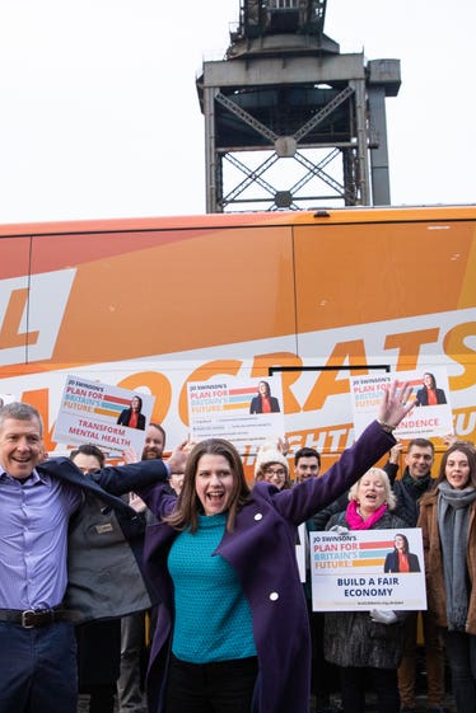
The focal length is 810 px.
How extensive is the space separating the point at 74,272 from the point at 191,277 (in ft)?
3.69

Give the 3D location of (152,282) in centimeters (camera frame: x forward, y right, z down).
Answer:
(772, -82, -70)

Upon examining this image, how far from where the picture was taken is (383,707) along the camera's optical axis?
5668mm

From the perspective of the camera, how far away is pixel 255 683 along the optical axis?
10.9ft

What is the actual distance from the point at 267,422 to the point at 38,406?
218 centimetres

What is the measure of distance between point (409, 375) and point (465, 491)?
139cm

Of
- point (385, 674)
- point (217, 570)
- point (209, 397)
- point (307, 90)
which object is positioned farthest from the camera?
point (307, 90)

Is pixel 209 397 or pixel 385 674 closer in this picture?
pixel 385 674

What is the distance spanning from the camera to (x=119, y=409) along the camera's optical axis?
252 inches

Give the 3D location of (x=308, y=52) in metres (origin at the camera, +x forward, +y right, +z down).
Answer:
(31.46, 2.63, -11.52)

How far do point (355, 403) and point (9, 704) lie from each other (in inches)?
165

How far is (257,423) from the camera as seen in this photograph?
6.75 meters

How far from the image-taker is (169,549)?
3620 mm

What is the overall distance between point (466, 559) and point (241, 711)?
2884mm

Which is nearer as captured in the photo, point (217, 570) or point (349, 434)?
point (217, 570)

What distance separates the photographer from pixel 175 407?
7.41m

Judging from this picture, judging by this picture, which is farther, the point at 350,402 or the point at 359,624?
the point at 350,402

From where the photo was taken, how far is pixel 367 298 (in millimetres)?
7699

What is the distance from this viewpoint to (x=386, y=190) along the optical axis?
30714 mm

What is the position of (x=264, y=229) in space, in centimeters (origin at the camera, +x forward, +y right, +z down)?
(787, 24, -121)

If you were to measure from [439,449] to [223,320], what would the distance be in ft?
7.48

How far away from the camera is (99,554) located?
3732mm

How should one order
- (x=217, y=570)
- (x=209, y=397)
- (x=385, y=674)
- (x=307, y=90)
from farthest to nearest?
(x=307, y=90) → (x=209, y=397) → (x=385, y=674) → (x=217, y=570)
